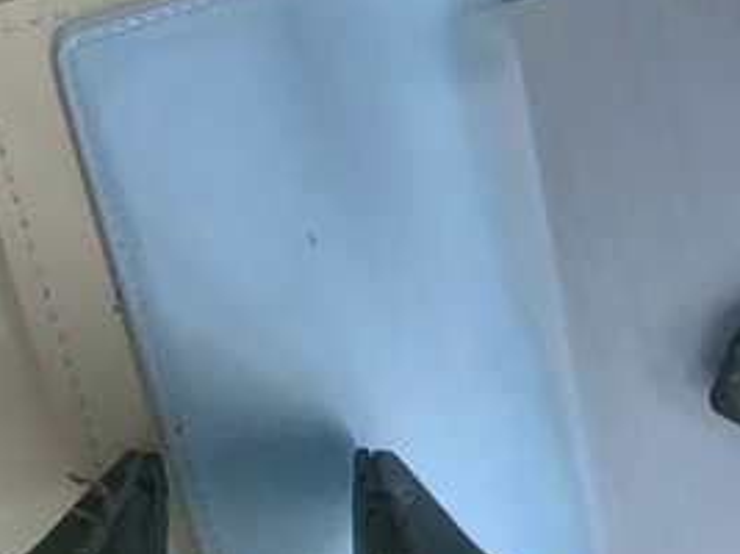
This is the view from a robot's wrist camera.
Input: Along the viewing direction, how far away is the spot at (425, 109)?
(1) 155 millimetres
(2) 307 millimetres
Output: (1) 155 millimetres
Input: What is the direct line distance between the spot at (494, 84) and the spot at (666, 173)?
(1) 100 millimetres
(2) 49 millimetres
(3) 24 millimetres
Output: (3) 24 millimetres
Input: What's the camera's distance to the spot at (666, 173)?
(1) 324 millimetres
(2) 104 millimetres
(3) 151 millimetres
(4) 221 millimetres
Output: (3) 151 millimetres
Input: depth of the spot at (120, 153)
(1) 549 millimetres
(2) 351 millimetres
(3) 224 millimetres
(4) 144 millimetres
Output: (4) 144 millimetres
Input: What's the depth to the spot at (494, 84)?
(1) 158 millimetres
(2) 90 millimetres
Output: (1) 158 millimetres
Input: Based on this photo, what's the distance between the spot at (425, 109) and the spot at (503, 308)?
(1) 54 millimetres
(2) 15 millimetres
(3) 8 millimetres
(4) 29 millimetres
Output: (4) 29 millimetres
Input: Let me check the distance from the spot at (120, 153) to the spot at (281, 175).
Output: 20 millimetres
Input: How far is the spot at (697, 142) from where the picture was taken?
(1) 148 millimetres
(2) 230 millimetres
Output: (1) 148 millimetres
